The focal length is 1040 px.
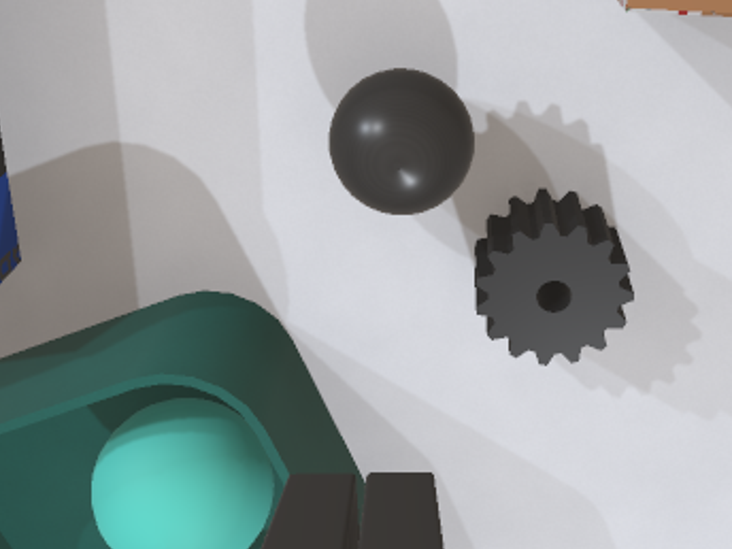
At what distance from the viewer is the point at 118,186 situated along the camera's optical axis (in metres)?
0.25

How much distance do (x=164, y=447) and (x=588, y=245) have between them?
105mm

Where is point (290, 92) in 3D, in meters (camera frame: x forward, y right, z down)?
(0.237, -0.017, -0.041)

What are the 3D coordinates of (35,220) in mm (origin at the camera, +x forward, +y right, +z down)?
(257, -79, -13)

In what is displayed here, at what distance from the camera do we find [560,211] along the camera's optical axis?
23.6 cm

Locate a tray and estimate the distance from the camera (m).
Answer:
(24, 494), 0.289 m

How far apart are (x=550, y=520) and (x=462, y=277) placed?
3.04 inches

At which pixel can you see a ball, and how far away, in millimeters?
(401, 141), 208 millimeters

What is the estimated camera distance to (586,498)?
0.28 meters

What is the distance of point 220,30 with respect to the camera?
233 mm

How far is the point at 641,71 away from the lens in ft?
0.75

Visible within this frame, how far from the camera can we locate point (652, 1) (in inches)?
7.21

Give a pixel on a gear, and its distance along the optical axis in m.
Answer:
(552, 256), 0.225 m

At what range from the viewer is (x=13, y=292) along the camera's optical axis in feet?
0.87

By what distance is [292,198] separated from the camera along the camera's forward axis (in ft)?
0.81
